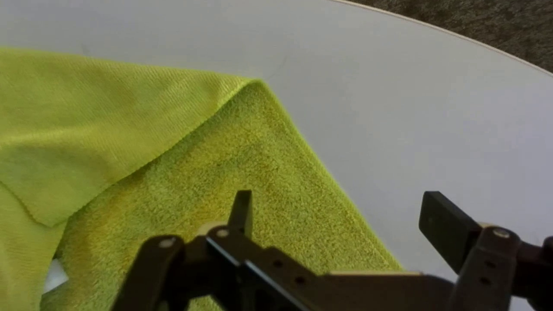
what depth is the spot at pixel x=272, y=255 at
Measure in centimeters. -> 9.5 cm
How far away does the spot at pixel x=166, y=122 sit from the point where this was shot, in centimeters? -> 21.3 cm
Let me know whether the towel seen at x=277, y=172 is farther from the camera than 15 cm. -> yes
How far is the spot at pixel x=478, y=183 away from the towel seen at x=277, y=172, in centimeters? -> 13.7 cm
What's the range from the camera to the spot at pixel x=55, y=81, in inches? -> 8.2 in
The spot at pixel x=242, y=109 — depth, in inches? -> 8.5 in
